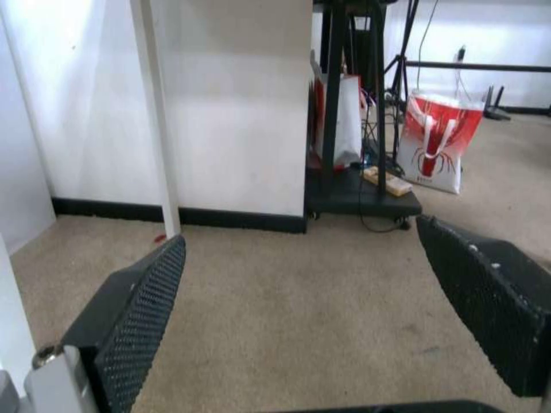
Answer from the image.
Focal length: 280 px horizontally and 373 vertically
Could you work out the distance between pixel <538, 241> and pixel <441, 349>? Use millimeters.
693 mm

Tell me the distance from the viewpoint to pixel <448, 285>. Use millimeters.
100 mm

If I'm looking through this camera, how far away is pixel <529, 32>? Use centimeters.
255 cm

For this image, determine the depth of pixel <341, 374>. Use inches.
23 in

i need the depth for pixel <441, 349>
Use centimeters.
63 cm

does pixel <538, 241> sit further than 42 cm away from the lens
yes

